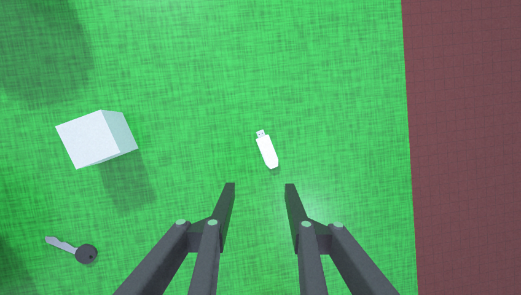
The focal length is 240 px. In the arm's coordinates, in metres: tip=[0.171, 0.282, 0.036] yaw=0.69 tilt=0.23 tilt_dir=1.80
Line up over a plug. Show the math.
Plug: pixel (266, 149)
Where the gripper would land: (251, 167)
Offset right in the picture: about 0.015 m
Offset up in the picture: about 0.020 m
Picture right, in the arm's axes = (cos(yaw), sin(yaw)) = (cos(0.69), sin(0.69)) = (0.771, 0.637)
Picture up, in the arm's axes = (-sin(yaw), cos(yaw)) = (-0.637, 0.771)
Move = offset right * picture right + offset up * picture up = 0.015 * (0.771, 0.637) + 0.020 * (-0.637, 0.771) = (-0.001, 0.025) m
New position = tip + move = (0.171, 0.282) + (-0.001, 0.025) = (0.170, 0.307) m
Distance to move = sqrt((-0.001)^2 + 0.025^2) = 0.025 m
Lined up to begin with (within 0.02 m)? 0.025 >= 0.02, so no
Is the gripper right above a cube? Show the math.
Cube: pixel (96, 137)
Where the gripper would land: (251, 167)
Offset right in the picture: about -0.133 m
Offset up in the picture: about 0.032 m
Picture right, in the arm's axes = (cos(yaw), sin(yaw)) = (cos(0.69), sin(0.69)) = (0.771, 0.637)
Picture up, in the arm's axes = (-sin(yaw), cos(yaw)) = (-0.637, 0.771)
Move = offset right * picture right + offset up * picture up = -0.133 * (0.771, 0.637) + 0.032 * (-0.637, 0.771) = (-0.123, -0.060) m
New position = tip + move = (0.171, 0.282) + (-0.123, -0.060) = (0.048, 0.222) m
Distance to move = sqrt((-0.123)^2 + (-0.060)^2) = 0.137 m
Lined up (within 0.02 m)? 0.137 >= 0.02, so no
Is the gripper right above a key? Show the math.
Key: pixel (78, 251)
Where the gripper would land: (251, 167)
Offset right in the picture: about -0.173 m
Offset up in the picture: about -0.084 m
Picture right, in the arm's axes = (cos(yaw), sin(yaw)) = (cos(0.69), sin(0.69)) = (0.771, 0.637)
Picture up, in the arm's axes = (-sin(yaw), cos(yaw)) = (-0.637, 0.771)
Move = offset right * picture right + offset up * picture up = -0.173 * (0.771, 0.637) + (-0.084) * (-0.637, 0.771) = (-0.080, -0.175) m
New position = tip + move = (0.171, 0.282) + (-0.080, -0.175) = (0.091, 0.107) m
Distance to move = sqrt((-0.080)^2 + (-0.175)^2) = 0.192 m
Lined up (within 0.02 m)? 0.192 >= 0.02, so no
